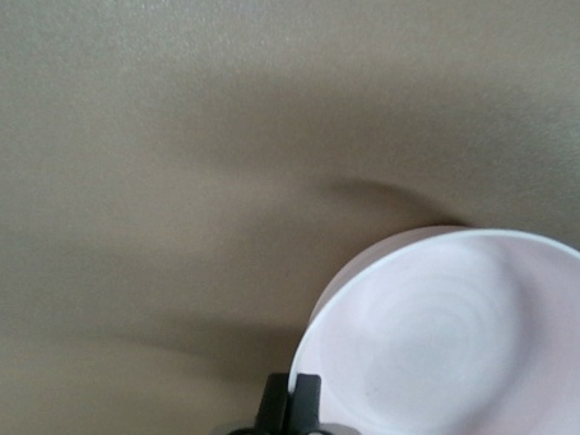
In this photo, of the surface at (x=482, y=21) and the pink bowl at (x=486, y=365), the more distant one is the pink bowl at (x=486, y=365).
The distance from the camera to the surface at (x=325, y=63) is 16.6 cm.
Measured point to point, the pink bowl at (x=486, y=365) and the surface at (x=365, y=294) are 5.8 cm apart.
